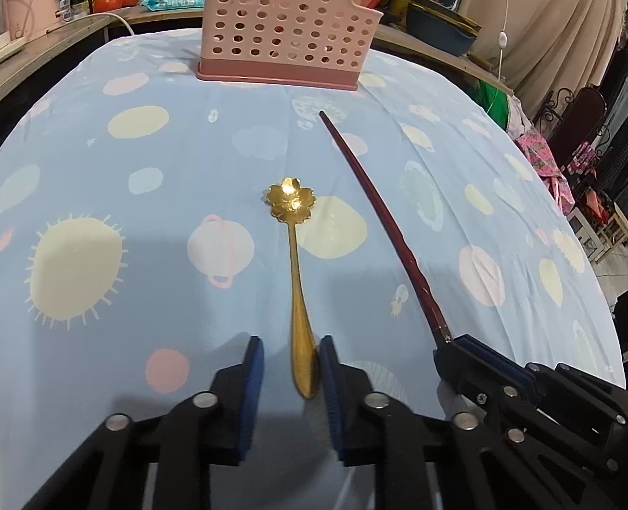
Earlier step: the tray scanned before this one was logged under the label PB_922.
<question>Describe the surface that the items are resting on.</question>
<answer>They are on a table covered with a light blue cloth patterned with pale spots and shapes.</answer>
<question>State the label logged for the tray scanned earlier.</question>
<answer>PB_922</answer>
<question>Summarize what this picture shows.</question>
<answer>A black gripper reaches toward a small gold spoon with a flower-shaped end, with a dark reddish-brown stick beside it and a pink perforated basket behind.</answer>
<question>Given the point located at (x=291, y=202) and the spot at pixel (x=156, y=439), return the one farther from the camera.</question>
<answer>The point located at (x=291, y=202)</answer>
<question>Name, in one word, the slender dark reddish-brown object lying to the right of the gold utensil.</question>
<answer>Stick</answer>
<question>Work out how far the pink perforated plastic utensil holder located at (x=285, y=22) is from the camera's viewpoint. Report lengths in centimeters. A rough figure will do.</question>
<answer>22 cm</answer>
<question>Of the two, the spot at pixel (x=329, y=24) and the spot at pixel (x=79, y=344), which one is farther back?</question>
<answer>The spot at pixel (x=329, y=24)</answer>
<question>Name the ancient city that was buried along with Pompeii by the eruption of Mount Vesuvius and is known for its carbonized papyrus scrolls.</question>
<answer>Herculaneum</answer>
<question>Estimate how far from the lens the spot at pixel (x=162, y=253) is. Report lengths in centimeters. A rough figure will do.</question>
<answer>14 cm</answer>
